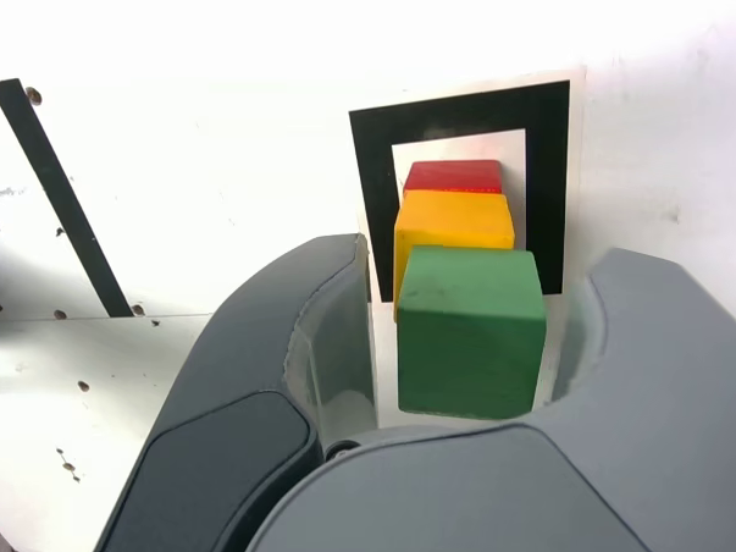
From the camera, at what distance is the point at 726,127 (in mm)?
201

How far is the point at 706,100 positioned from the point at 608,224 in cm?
6.2

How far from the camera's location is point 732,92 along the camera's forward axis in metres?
0.195

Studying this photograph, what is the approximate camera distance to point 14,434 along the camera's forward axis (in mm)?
411

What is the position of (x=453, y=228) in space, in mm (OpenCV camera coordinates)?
(29, -16, 163)

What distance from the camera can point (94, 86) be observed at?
0.241m

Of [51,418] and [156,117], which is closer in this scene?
[156,117]

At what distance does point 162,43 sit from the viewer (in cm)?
22.4

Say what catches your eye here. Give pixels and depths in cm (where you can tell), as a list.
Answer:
- red cube [452,176]: 20.8 cm
- yellow cube [452,220]: 16.9 cm
- green cube [471,331]

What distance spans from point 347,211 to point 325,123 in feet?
0.150

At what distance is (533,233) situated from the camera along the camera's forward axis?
0.782ft

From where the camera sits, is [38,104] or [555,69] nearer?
[555,69]

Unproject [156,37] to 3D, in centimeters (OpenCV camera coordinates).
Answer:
(-10.0, -11.3, 22.3)

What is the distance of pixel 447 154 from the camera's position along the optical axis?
0.227 m

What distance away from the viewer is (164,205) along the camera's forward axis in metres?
0.268

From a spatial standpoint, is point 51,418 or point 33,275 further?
point 51,418

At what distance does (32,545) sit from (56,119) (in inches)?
19.97

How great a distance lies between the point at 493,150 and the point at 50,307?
0.307 meters
